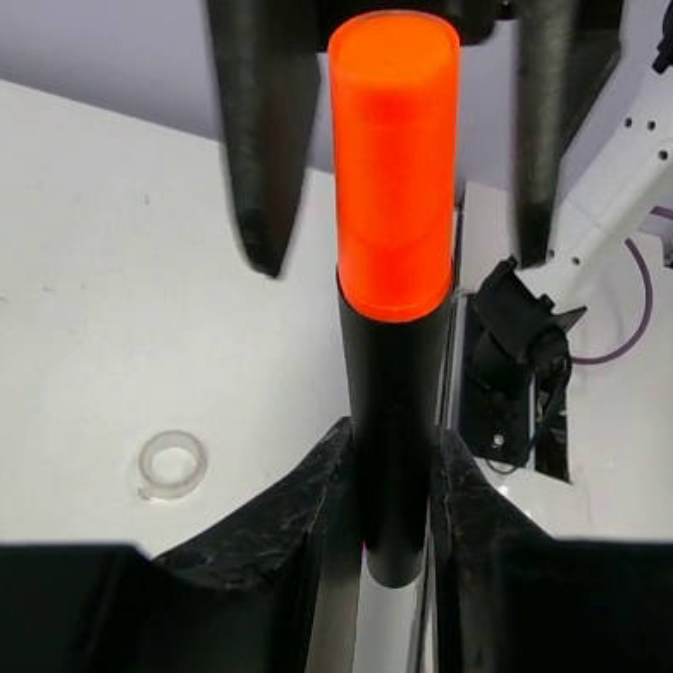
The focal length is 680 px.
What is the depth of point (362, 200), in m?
0.084
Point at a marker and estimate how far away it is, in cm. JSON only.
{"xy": [393, 57], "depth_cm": 7.6}
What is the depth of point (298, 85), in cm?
10.6
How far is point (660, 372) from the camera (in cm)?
76.7
